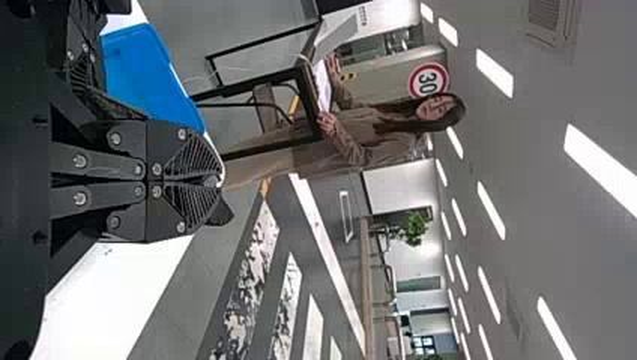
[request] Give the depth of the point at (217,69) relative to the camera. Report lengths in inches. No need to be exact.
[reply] 109 inches
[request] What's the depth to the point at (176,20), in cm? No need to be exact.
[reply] 236 centimetres
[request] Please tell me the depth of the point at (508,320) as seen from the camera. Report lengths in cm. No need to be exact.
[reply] 573 centimetres
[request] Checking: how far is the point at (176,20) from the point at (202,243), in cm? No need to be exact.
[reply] 163 centimetres
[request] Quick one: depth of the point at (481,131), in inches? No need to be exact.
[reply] 215 inches
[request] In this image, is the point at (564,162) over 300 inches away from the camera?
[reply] nope
